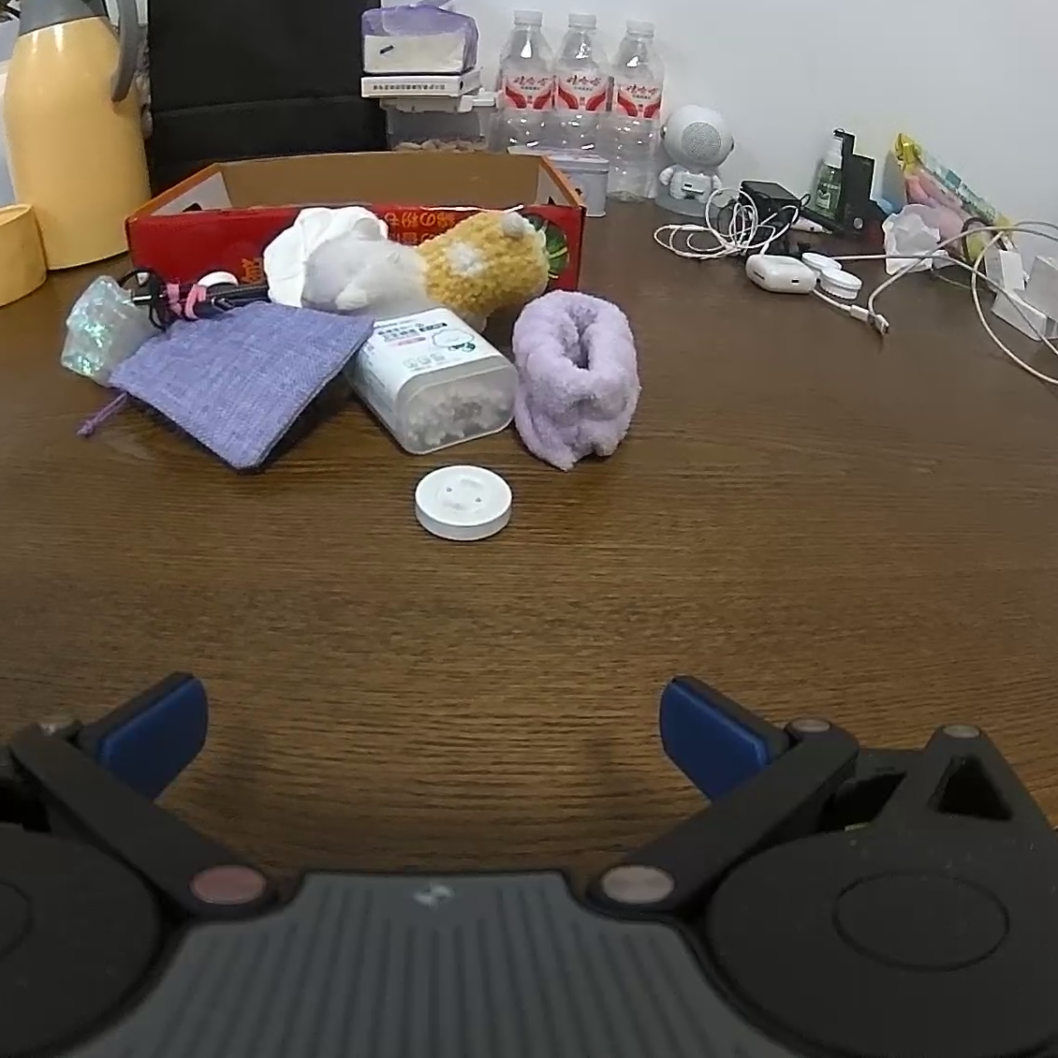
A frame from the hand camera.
If the camera had to dodge the red cardboard box seen at (217, 218), which way should it dodge, right or left?
(a) right
(b) left
a
If a spotlight crossed the photo starting at the right edge, would it light the purple pouch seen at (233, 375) after or before lighting the centre?
(a) after
(b) before
a
If the lilac fuzzy roll and the purple pouch were packed into a tray keeping their left-to-right order from the photo, which end would the lilac fuzzy roll go in, left or right?
(a) left
(b) right
b
If the photo is revealed on screen with a downward wipe, which of the lilac fuzzy roll or the small white cap seen at (462, 502) shows up first?
(a) the lilac fuzzy roll
(b) the small white cap
a
